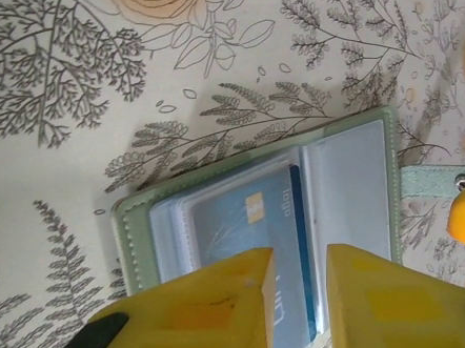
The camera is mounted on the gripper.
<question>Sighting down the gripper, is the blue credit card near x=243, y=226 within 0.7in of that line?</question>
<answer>nope</answer>
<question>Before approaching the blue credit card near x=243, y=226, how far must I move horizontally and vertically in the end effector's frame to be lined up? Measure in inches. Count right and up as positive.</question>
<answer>-0.8, -1.3</answer>
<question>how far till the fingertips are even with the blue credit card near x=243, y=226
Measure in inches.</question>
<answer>2.0</answer>
